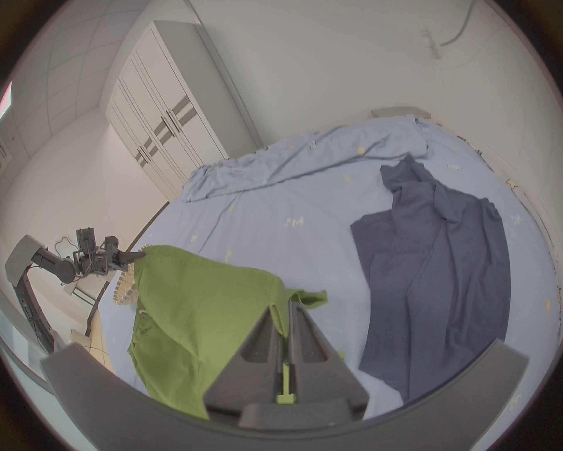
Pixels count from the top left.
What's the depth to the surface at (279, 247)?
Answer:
The camera is 13.9 inches from the surface at (279, 247).
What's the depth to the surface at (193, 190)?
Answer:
The camera is 34.7 inches from the surface at (193, 190).
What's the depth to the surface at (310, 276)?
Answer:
The camera is 10.8 inches from the surface at (310, 276).
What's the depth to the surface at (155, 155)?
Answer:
The camera is 53.8 inches from the surface at (155, 155).
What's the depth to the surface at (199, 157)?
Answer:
The camera is 50.3 inches from the surface at (199, 157).
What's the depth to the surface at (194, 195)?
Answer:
The camera is 33.8 inches from the surface at (194, 195).
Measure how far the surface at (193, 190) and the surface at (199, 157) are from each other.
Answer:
That's roughly 24.5 inches.
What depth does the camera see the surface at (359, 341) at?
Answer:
About 6.7 inches from the camera.
